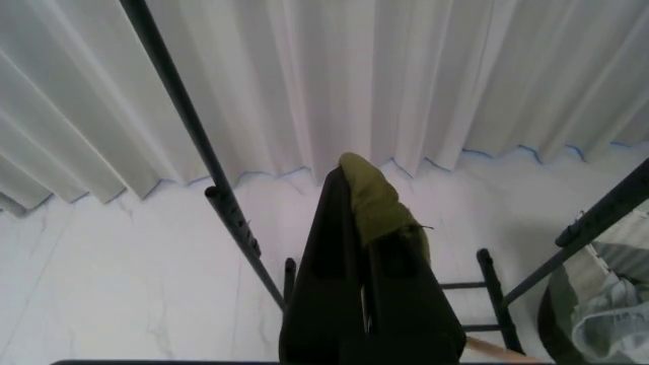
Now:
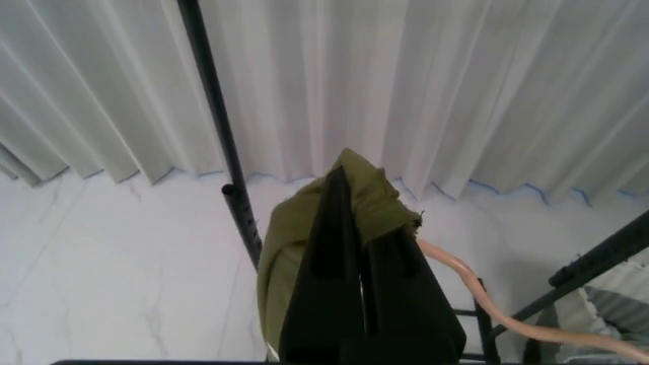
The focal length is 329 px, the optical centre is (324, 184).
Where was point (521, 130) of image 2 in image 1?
[509, 92]
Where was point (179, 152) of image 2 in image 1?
[164, 162]
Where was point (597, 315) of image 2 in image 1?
[608, 270]
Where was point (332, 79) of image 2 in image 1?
[308, 65]
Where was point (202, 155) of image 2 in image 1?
[188, 162]
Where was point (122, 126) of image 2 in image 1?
[100, 143]
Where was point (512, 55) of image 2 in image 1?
[490, 15]
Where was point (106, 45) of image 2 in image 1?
[69, 60]
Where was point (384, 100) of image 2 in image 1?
[365, 80]
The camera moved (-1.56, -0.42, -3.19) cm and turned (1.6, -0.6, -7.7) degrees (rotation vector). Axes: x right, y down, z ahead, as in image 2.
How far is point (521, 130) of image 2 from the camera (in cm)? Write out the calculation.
Match in image 1: (509, 92)
Lens distortion: small
With the camera's turn undone = (509, 92) rotated by (-1.6, 0.6, 7.7) degrees = (522, 127)
Shift in y = 127 - 130 = -3 px, too small to triangulate
Depth by eye ≈ 122.8 cm
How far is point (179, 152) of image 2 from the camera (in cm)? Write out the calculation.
Match in image 1: (164, 162)
Lens distortion: small
With the camera's turn undone = (164, 162) rotated by (-1.6, 0.6, 7.7) degrees = (172, 150)
Shift in x = 172 - 179 = -7 px, too small to triangulate
Depth by eye ≈ 143.2 cm
